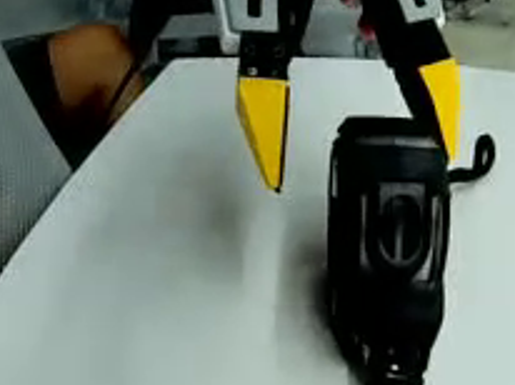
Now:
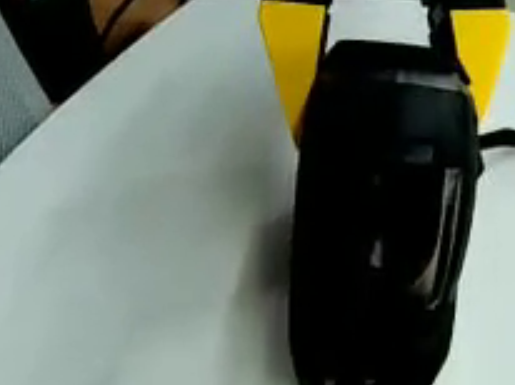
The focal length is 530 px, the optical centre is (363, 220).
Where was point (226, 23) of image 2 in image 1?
[199, 92]
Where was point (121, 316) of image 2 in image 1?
[188, 327]
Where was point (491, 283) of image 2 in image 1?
[461, 281]
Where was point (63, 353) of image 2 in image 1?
[147, 359]
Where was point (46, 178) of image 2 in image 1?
[86, 228]
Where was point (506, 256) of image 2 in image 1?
[470, 261]
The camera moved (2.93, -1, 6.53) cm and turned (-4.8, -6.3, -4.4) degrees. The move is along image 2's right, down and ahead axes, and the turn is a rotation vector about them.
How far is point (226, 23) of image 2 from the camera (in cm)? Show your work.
Match in image 1: (199, 92)
Lens distortion: too large to triangulate
Depth ≈ 40.8 cm
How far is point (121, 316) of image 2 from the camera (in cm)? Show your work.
Match in image 1: (188, 327)
Lens distortion: too large to triangulate
Depth ≈ 17.0 cm
